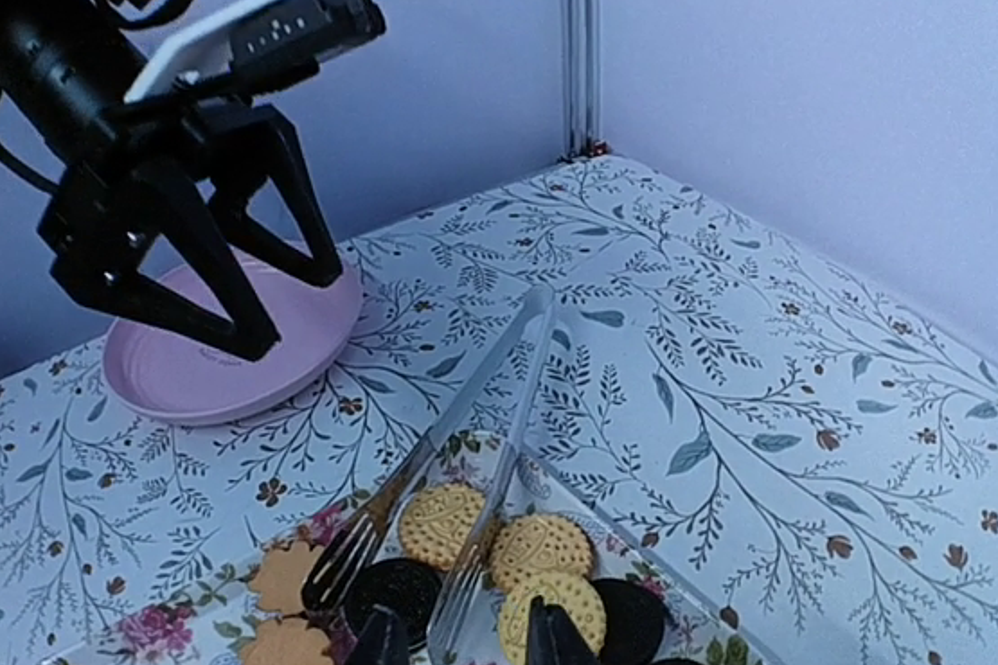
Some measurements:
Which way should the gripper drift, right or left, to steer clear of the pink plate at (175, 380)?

right

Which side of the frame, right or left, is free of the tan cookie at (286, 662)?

right

